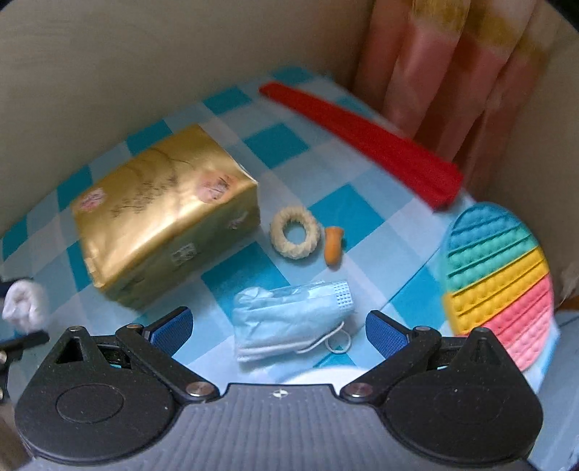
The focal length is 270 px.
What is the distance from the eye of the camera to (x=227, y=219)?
0.192 m

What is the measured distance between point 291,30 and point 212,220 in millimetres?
329

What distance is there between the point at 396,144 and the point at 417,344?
25.8 cm

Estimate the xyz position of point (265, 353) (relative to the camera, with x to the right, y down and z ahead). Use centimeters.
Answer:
(-1.1, 7.4, 17.9)

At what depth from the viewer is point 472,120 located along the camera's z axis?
0.355 m

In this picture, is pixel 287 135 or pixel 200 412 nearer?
pixel 200 412

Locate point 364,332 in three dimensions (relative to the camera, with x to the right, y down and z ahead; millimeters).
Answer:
(67, 68, 204)

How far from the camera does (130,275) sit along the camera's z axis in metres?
0.160

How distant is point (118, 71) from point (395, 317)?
14.82 inches

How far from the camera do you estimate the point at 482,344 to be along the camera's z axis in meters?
0.071

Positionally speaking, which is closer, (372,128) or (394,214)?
(394,214)

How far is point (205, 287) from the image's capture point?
214mm

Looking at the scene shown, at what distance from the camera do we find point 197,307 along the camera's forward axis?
0.676 feet

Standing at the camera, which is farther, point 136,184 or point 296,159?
point 296,159

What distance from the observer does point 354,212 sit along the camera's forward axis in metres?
0.252

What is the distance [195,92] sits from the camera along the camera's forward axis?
30.6 centimetres

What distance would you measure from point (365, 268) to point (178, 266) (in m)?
0.155

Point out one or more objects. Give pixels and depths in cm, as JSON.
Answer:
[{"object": "blue face mask", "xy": [293, 319], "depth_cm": 17.6}]
